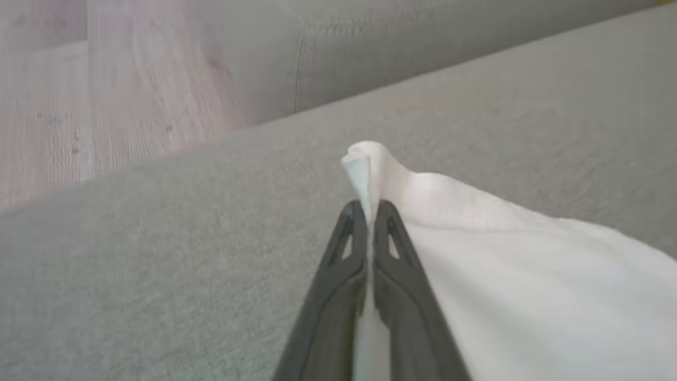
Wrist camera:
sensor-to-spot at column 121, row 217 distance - 7.2 inches.
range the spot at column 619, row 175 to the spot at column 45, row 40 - 42.7 inches.
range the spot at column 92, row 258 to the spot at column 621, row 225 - 9.4 inches.
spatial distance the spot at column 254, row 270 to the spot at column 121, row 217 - 3.0 inches.
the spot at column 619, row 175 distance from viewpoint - 7.0 inches.
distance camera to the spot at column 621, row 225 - 6.3 inches.
